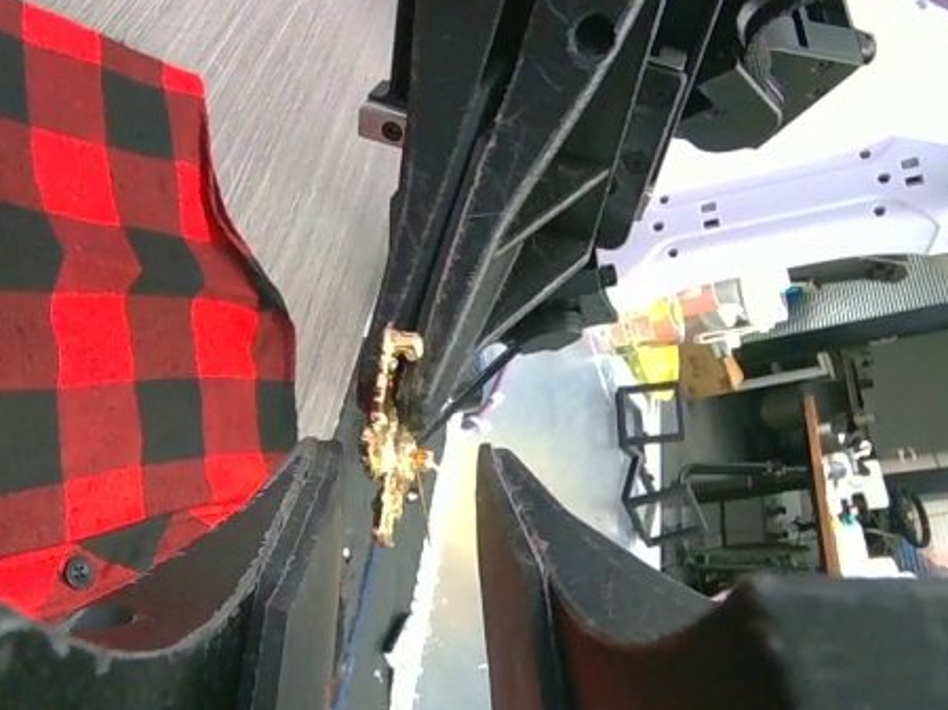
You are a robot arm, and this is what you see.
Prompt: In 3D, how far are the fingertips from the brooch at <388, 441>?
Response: approximately 0.006m

